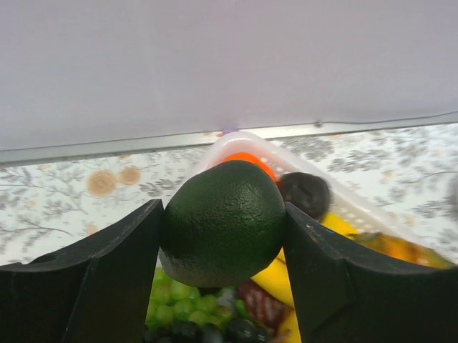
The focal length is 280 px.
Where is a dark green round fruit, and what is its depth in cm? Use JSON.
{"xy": [223, 223], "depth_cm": 11.5}
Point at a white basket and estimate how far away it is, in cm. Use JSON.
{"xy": [352, 207], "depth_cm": 29.9}
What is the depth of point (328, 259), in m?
0.081
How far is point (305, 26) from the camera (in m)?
0.278
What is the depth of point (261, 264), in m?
0.121
